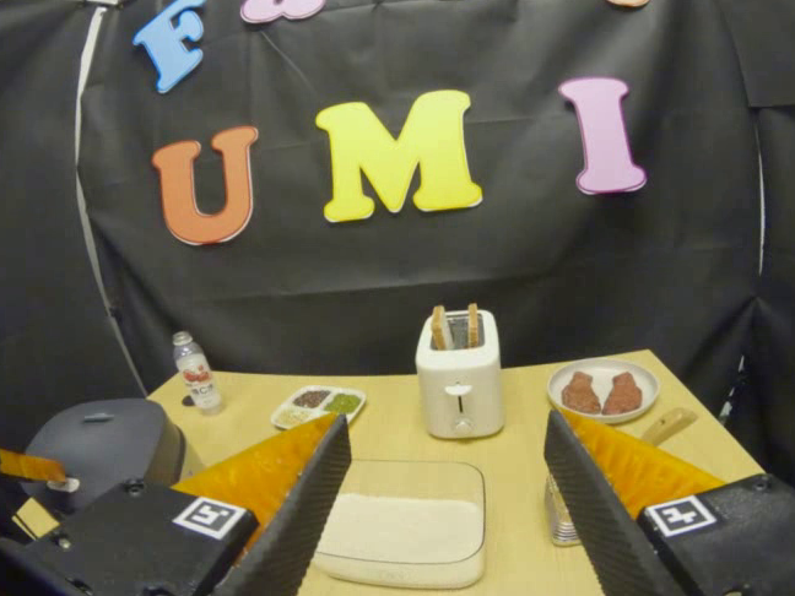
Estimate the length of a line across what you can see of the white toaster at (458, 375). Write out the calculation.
Physical size ≈ 11.9 cm
Edges: (418, 380), (500, 371)
Size in the image = √((500 - 418)² + (380 - 371)²) = 82 px
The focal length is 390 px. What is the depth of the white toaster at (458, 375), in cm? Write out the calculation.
Depth = focal length × physical size / size in the image = 390 × 11.9 / 82 = 56.6 cm
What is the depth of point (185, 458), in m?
0.331
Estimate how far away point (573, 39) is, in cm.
76.9
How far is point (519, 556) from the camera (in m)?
0.315
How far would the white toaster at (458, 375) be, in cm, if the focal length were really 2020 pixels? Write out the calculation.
Depth = focal length × physical size / size in the image = 2020 × 11.9 / 82 = 293.1 cm
